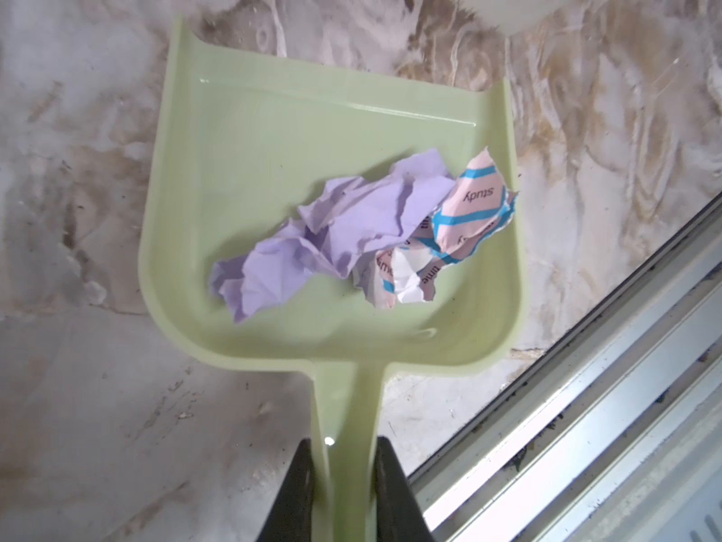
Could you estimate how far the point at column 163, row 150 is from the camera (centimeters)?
about 9.6 centimeters
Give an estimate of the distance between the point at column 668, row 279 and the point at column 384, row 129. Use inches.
about 6.4 inches
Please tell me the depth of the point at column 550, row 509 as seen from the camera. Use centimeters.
about 14.9 centimeters
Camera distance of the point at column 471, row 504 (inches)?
about 5.5 inches
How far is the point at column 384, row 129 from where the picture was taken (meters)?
about 0.129 meters
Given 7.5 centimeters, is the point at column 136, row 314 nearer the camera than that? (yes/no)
no
